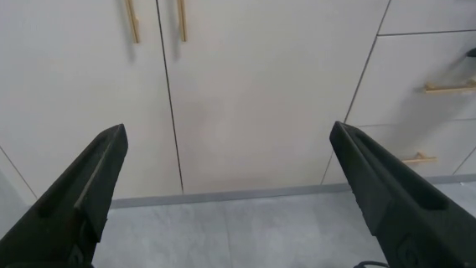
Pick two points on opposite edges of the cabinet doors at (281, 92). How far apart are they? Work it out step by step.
True size ~ 41.2 cm
Endpoints: (172, 92), (354, 92)
Size in pixels = 354 - 172 = 182 px
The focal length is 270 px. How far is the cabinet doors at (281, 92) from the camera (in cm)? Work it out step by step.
Distance = focal length * true size / size in pixels = 270 * 41.2 / 182 = 61.1 cm
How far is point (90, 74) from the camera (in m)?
0.527
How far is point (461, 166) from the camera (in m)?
0.881
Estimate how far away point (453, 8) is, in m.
0.507
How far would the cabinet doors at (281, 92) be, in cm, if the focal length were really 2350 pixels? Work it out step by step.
Distance = focal length * true size / size in pixels = 2350 * 41.2 / 182 = 532.0 cm
